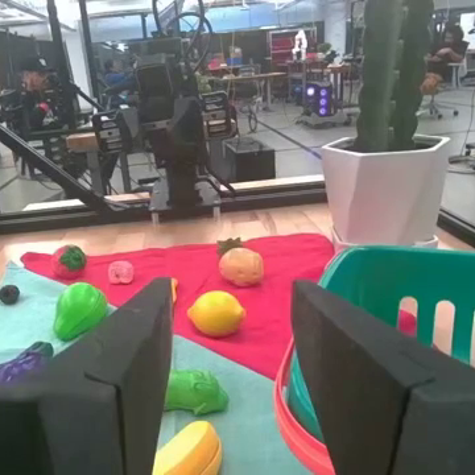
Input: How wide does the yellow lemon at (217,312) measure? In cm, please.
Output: 4.5
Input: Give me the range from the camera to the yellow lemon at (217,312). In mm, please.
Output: 404
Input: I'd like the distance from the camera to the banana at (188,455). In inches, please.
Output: 10.2
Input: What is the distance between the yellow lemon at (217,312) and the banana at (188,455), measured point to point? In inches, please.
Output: 6.3
